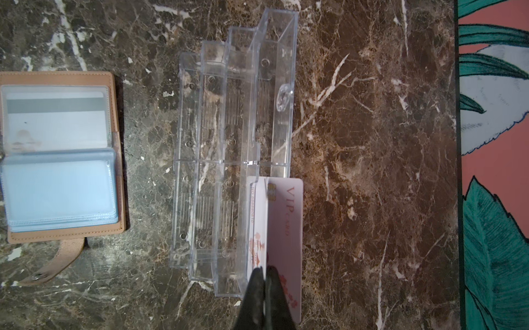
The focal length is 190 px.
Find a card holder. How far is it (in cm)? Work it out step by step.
Location: (57, 76)
Endpoints: (52, 72), (69, 264)
Size in the image = √((69 - 52)² + (264 - 72)²) = 193 px
Real size ≈ 18.3 cm
Depth = focal length · real size / size in the image = 190 · 18.3 / 193 = 18.0 cm
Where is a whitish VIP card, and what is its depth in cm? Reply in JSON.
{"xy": [286, 216], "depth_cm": 12.2}
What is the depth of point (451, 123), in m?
0.266
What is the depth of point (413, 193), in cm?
25.8
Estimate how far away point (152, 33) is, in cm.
20.6
